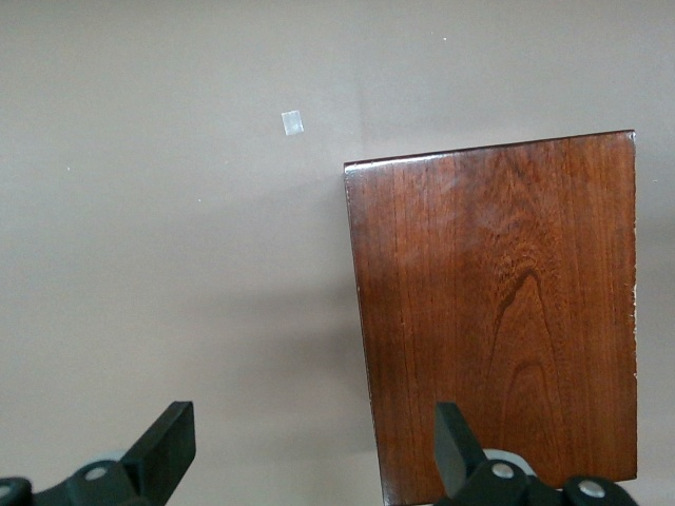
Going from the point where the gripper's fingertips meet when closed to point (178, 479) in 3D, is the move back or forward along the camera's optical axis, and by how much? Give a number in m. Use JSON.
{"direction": "back", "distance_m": 0.030}

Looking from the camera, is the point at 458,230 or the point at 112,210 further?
the point at 112,210

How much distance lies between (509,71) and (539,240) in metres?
0.298

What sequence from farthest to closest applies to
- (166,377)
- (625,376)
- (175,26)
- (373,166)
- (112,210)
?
1. (166,377)
2. (112,210)
3. (175,26)
4. (625,376)
5. (373,166)

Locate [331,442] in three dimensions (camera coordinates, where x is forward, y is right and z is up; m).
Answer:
(0.620, -0.014, -0.281)

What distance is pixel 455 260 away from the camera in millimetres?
367

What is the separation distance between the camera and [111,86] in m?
0.542

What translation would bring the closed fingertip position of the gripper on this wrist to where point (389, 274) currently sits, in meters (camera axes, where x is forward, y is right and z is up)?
(0.204, 0.054, 0.047)

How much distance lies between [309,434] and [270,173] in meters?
0.392

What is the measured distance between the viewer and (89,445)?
0.618 metres

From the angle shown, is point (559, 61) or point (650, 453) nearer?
point (559, 61)

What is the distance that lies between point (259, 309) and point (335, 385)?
0.523ft

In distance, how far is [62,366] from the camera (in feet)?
1.969

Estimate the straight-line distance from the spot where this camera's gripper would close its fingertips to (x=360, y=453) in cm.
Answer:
51.9

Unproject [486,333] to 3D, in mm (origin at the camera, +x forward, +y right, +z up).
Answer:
(378, 135, -71)

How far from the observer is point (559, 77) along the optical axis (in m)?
0.544

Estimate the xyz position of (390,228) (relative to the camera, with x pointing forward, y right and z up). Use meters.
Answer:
(0.362, 0.044, 0.026)

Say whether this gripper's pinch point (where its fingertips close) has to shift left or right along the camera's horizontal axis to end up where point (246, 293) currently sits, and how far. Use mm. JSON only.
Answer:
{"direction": "left", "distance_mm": 125}

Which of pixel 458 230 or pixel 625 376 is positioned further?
pixel 625 376

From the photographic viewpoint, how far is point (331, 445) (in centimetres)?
62.1

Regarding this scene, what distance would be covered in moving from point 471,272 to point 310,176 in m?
0.280

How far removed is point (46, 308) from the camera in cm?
58.7

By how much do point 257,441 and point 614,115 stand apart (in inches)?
27.22

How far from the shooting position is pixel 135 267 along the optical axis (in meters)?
0.579

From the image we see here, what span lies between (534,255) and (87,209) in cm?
56.9

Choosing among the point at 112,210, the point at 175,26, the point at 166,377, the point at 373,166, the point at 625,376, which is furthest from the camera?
the point at 166,377

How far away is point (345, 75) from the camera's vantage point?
1.778 feet
